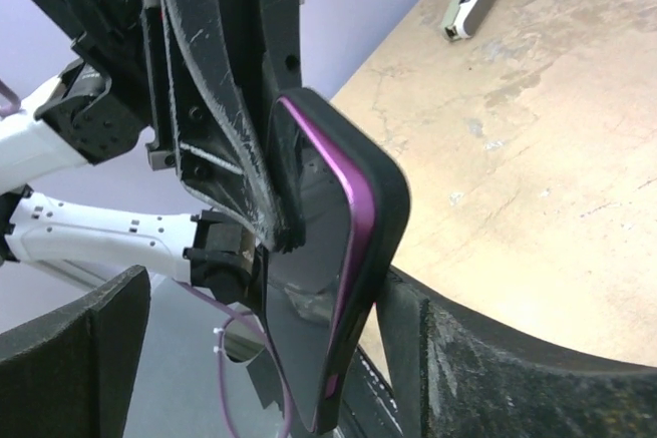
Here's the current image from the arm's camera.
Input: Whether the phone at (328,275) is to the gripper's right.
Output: yes
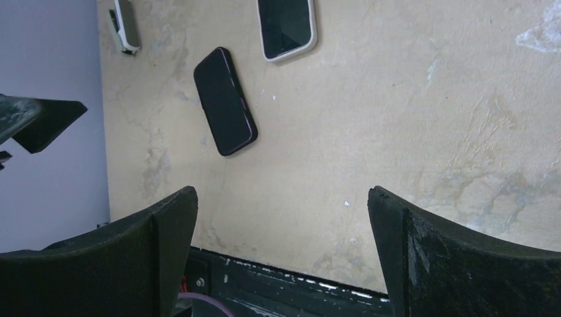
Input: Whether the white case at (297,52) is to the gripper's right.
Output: yes
